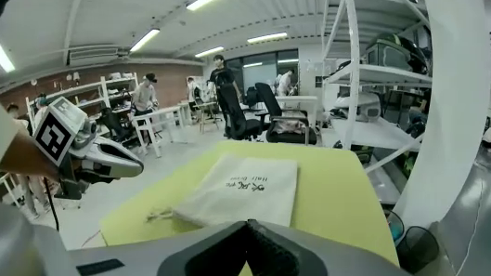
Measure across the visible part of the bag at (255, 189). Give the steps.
Actual size ~ 25.6 cm
Edge pixels: (194, 189), (296, 190)
Size in the image = sqrt((296 - 194)**2 + (190 - 189)**2) = 102 px
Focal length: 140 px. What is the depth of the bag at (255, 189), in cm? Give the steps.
Distance from the camera = focal length * actual size / size in the image = 140 * 25.6 / 102 = 35.1 cm
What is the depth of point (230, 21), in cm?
297.4
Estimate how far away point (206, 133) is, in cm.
352.7
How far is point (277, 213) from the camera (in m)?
0.26
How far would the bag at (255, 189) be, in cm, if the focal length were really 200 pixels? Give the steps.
Distance from the camera = focal length * actual size / size in the image = 200 * 25.6 / 102 = 50.2 cm
